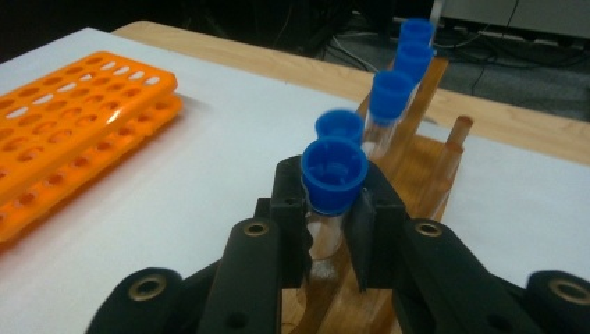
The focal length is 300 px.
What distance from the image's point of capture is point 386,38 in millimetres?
1509

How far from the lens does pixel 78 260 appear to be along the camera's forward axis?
0.21 meters

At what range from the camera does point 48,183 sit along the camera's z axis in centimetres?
23.4

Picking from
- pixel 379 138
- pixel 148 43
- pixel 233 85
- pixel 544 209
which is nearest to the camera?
pixel 379 138

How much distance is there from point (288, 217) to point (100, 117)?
0.785 ft

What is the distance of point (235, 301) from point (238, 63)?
43.2 centimetres

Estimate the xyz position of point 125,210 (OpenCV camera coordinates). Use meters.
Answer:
(-0.134, 0.036, 0.240)

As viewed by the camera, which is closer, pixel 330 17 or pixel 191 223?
pixel 191 223

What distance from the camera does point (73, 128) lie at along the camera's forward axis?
9.40 inches

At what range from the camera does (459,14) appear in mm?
1365

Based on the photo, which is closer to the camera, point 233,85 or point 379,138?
point 379,138

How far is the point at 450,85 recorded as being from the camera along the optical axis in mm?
1442

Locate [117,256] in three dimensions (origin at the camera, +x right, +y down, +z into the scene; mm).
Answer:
(-125, 64, 213)

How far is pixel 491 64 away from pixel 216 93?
5.540 ft

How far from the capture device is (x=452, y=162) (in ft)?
0.55

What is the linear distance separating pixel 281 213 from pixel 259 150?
0.684ft

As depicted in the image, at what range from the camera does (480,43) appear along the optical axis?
5.576ft

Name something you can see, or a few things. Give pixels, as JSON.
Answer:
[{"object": "blue-capped clear tube", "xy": [334, 177]}]
